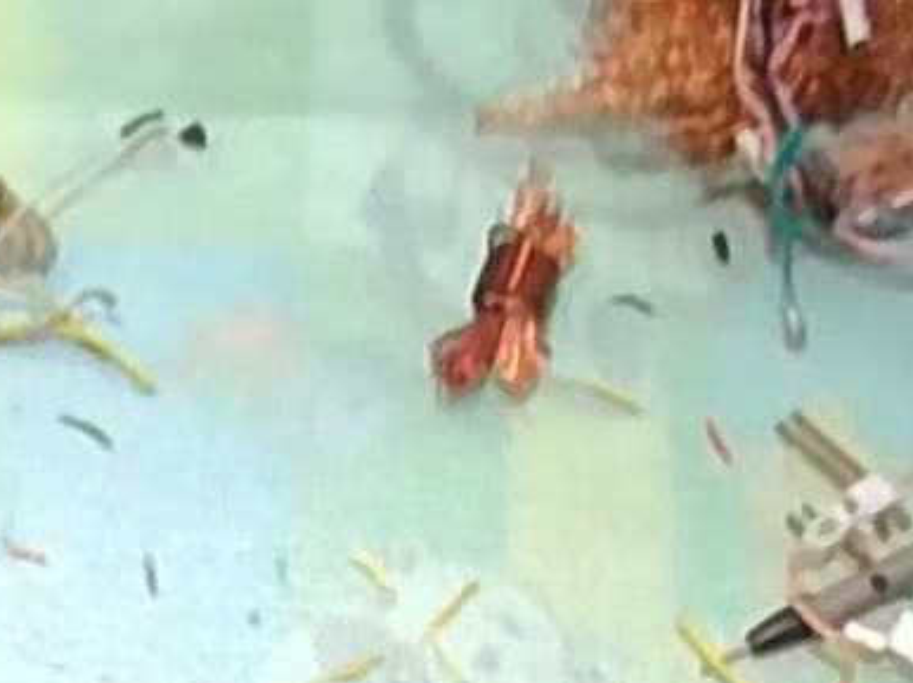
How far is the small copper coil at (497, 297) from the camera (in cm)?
56.4
